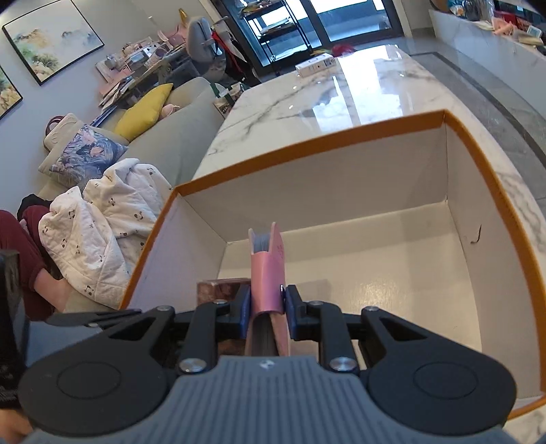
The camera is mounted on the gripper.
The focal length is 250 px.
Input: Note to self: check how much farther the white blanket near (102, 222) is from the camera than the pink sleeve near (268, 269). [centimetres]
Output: About 57.2 cm.
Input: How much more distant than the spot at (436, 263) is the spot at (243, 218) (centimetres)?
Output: About 10.7 cm.
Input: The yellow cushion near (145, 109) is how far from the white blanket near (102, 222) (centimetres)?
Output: About 97.1 cm.
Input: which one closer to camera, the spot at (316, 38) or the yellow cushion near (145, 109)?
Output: The yellow cushion near (145, 109).
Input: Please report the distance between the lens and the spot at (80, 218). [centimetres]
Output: About 66.6 cm.
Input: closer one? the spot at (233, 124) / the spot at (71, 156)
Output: The spot at (233, 124).
